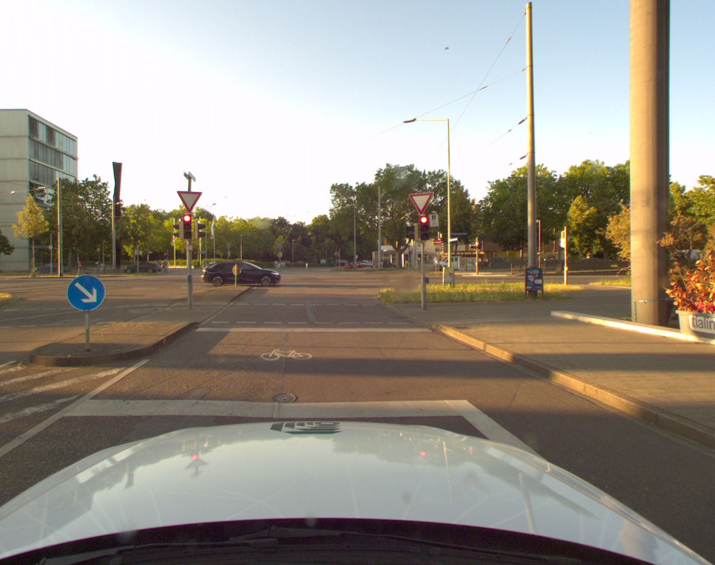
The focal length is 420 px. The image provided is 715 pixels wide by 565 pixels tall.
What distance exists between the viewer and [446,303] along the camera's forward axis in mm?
16383

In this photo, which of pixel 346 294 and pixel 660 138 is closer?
pixel 660 138

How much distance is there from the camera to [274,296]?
62.3ft

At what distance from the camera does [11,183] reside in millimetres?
60707

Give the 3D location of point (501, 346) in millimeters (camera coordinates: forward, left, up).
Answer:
(7754, -2398, -1074)

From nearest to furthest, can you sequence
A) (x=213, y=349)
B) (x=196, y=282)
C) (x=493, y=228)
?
1. (x=213, y=349)
2. (x=196, y=282)
3. (x=493, y=228)

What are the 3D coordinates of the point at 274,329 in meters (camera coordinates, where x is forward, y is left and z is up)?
(9.97, 2.04, -1.10)

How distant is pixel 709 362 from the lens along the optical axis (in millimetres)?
6574

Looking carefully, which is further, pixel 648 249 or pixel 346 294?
pixel 346 294

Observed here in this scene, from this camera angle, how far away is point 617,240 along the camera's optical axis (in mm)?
11620

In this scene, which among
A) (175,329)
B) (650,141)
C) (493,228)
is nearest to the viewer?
(175,329)

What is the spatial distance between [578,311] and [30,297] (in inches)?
879

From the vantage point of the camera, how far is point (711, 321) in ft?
26.3

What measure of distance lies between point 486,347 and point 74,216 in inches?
2513

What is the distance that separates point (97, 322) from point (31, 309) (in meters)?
6.13

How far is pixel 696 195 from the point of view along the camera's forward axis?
1047 inches

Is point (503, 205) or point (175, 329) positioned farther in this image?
point (503, 205)

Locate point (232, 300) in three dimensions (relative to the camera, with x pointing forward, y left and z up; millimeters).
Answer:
(16452, 5095, -725)

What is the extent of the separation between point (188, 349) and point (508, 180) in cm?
7211

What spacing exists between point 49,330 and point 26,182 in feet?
234

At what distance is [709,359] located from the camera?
6.85m

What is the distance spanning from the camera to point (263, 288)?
23.7m

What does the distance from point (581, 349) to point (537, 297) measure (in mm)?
11087
